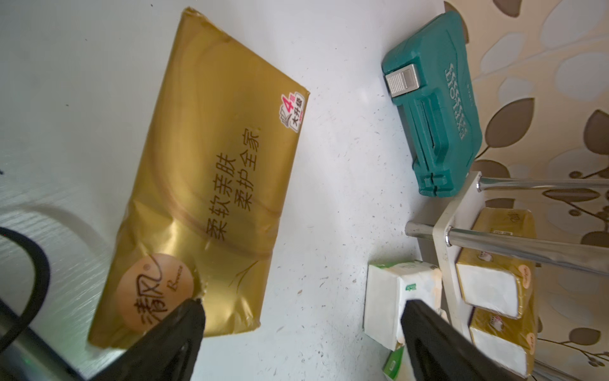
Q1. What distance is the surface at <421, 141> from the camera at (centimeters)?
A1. 33.3 cm

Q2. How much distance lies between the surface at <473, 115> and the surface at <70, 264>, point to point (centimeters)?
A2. 56.3 cm

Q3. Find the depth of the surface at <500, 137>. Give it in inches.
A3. 19.9 in

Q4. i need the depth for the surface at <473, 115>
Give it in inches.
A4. 15.8 in

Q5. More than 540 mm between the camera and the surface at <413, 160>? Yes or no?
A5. no

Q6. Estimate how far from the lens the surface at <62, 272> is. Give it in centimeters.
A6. 12.8 cm

